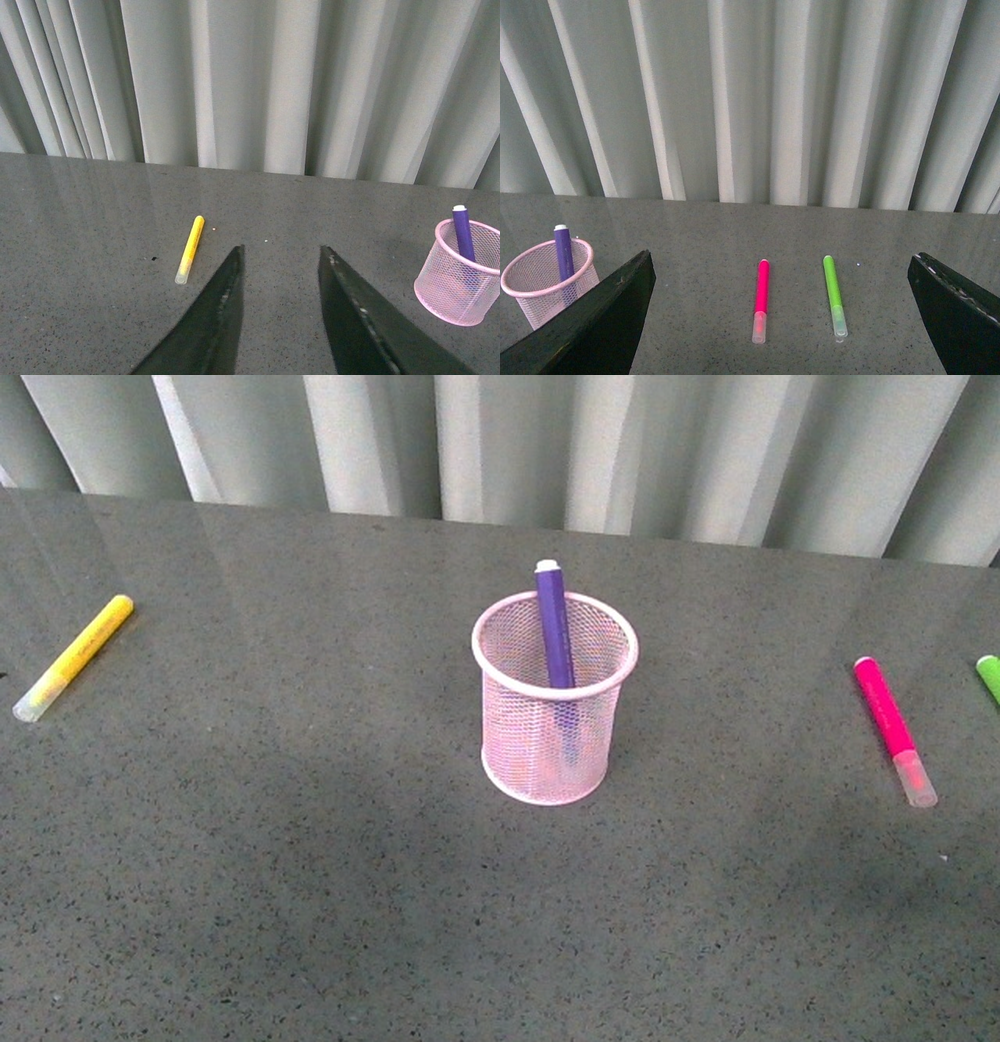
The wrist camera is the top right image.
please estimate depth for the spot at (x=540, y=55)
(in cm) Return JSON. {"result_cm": 56.4}
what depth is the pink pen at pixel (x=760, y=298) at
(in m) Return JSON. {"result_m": 0.413}
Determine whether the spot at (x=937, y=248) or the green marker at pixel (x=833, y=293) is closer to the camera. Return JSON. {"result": "green marker at pixel (x=833, y=293)"}
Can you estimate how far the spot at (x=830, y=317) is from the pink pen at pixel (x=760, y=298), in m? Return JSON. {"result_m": 0.092}
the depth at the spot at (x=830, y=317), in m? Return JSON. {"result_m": 0.399}
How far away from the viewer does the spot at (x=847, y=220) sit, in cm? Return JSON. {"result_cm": 59.8}
